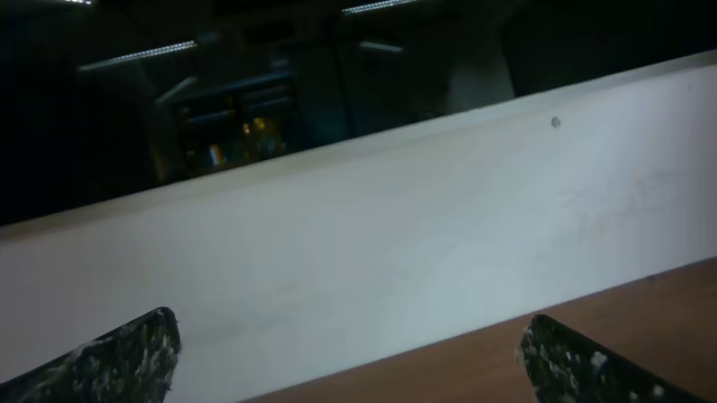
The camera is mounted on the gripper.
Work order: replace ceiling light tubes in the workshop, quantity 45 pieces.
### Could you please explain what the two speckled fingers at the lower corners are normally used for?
They are normally used to grasp and hold objects.

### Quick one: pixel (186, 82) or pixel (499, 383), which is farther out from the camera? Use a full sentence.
Between pixel (499, 383) and pixel (186, 82), the object deeper in the scene is pixel (186, 82).

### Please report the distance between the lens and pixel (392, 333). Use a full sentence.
Pixel (392, 333) lies at roughly 651 mm from the camera.

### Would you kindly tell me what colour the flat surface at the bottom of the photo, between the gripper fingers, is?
Brown

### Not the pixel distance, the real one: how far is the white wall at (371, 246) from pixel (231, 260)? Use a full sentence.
The distance separating the white wall at (371, 246) and pixel (231, 260) is roughly 237 mm.

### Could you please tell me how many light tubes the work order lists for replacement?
45 pieces

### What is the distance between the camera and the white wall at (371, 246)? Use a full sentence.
Along the camera's viewing axis, the white wall at (371, 246) is 632 mm out.

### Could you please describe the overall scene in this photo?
A tilted view shows a pale wall section with a brown surface below it and dark glass above it. The glass has reflections of lights and other shapes in it. Two dark, speckled gripper fingers reach in from the lower left and lower right corners.

